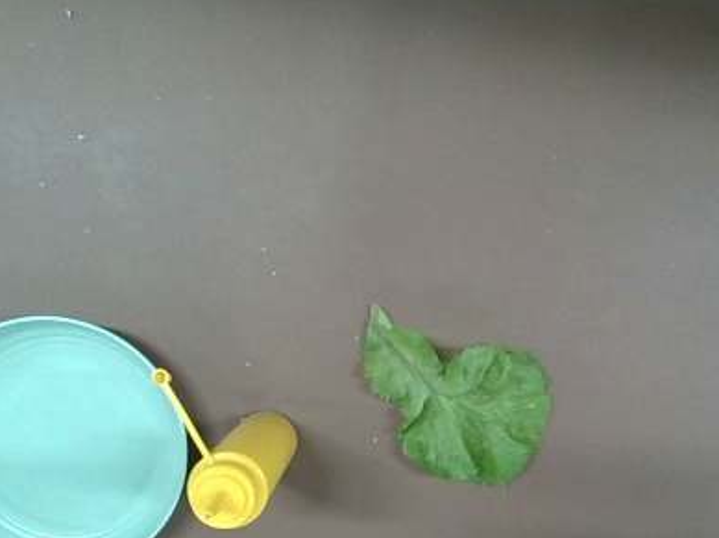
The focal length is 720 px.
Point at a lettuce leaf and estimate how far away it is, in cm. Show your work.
Position in the image: (466, 407)
Opposite edges: (365, 378), (543, 434)
Apparent size = √((543 − 365)² + (434 − 378)²) = 187 px
True size ≈ 14.8 cm
Distance = focal length × true size ÷ apparent size = 720 × 14.8 ÷ 187 = 57.0 cm
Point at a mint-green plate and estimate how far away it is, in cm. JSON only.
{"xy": [41, 446], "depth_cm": 54.8}
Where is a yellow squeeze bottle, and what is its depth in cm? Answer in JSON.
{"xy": [239, 470], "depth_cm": 41.4}
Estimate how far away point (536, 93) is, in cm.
54.5
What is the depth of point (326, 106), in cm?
53.7
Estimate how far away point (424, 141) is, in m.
0.54
